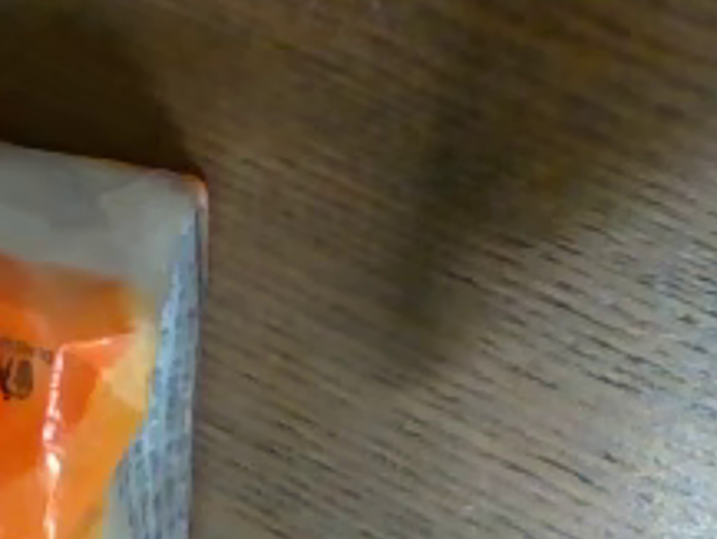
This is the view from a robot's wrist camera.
How far does the spot at (x=513, y=381) lie from the point of view of this shot? A rough figure will do. Spell it out.
One hundred ten millimetres
how far is it the spot at (x=507, y=471) to the spot at (x=467, y=457)
A rough figure will do. Spell it out.
Four millimetres
The spot at (x=556, y=206) — depth? A rough figure will do. Spell it out.
Ninety-nine millimetres
